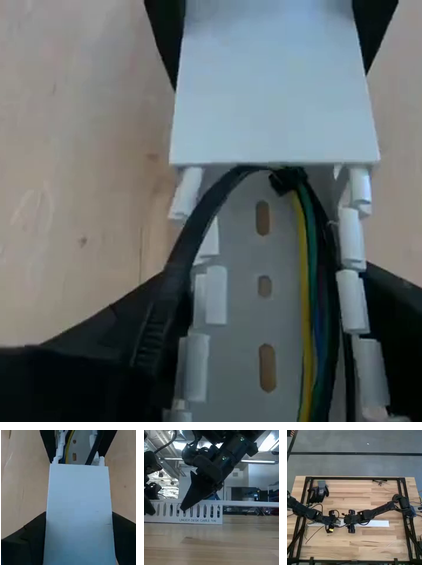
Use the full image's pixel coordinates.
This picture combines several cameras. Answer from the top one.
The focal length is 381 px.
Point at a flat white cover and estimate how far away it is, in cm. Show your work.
Location: (273, 87)
Opposite edges: (177, 83), (366, 81)
Span in pixels = sqrt((366 - 177)**2 + (83 - 81)**2) = 189 px
Real span ~ 5.0 cm
Depth = focal length * real span / span in pixels = 381 * 5.0 / 189 = 10.1 cm
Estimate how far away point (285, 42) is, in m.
0.105
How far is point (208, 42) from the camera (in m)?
0.105
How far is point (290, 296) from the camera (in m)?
0.124
